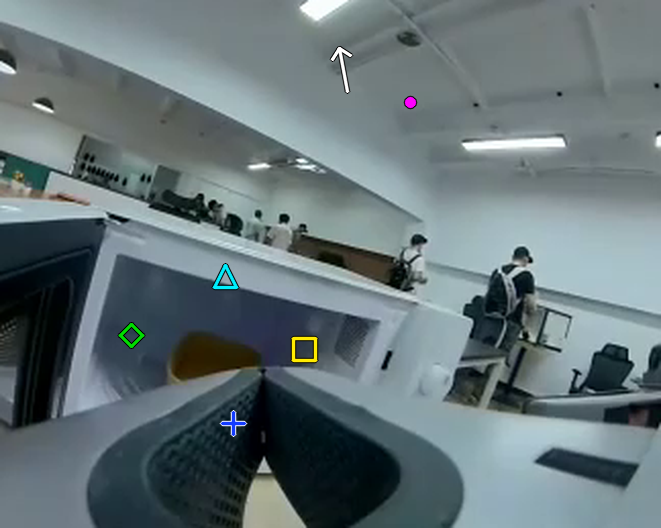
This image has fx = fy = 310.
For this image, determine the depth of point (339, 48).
The image puts point (339, 48) at a depth of 302.5cm.
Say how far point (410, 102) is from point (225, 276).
Taking depth into account, point (410, 102) and point (225, 276) are 430.8cm apart.
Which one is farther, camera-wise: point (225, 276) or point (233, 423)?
Of point (225, 276) and point (233, 423), the more distant from the viewpoint is point (225, 276).
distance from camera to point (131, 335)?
From the look of it, point (131, 335) is 40.8cm from the camera.
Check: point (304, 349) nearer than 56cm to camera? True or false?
true
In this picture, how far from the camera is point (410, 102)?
The distance between the lens and point (410, 102) is 380.5cm.
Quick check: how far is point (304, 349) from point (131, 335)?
Going straight from point (304, 349) to point (131, 335) covers 26.6cm.
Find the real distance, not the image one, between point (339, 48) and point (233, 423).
As the crow flies, point (339, 48) to point (233, 423) is 384.6cm.
